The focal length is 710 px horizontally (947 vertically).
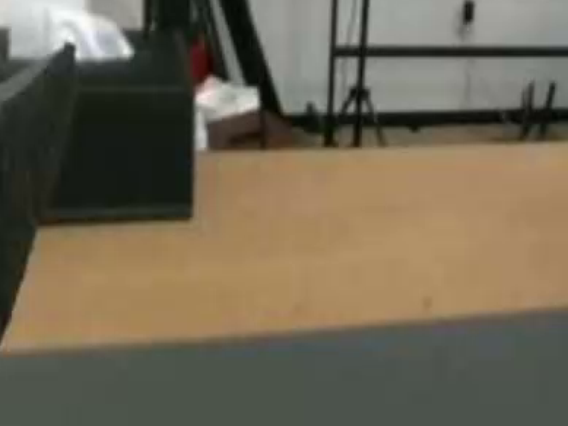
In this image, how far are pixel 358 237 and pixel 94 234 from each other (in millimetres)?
216

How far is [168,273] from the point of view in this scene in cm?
54.0

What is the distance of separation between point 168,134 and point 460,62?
2.749 m

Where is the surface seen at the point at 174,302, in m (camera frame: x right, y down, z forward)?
(-0.077, 0.046, 0.511)

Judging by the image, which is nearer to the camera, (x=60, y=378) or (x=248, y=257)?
(x=60, y=378)

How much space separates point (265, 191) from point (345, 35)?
242.7cm

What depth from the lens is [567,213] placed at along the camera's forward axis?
65.4cm

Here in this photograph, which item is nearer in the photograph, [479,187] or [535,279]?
[535,279]

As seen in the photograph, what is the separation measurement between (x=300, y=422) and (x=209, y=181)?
27.6 centimetres

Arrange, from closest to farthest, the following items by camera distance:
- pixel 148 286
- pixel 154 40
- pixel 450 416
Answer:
pixel 450 416 → pixel 148 286 → pixel 154 40

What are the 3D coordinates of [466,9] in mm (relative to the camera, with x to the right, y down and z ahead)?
(808, -678, 3079)

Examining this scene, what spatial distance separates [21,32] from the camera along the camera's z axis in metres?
0.586

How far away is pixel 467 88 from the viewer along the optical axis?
10.420 feet

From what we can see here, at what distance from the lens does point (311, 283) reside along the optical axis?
1.776 feet

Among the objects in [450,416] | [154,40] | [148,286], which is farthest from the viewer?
[154,40]

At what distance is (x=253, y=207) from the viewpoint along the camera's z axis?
627mm

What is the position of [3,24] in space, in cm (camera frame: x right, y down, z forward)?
(-25.7, -13.0, 64.1)

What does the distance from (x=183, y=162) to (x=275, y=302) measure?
12.7 cm

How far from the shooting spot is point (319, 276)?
0.549 meters

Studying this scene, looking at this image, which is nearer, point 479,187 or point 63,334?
point 63,334

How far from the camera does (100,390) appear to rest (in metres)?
0.437

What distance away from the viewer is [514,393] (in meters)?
0.458

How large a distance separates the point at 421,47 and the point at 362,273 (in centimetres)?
260.2
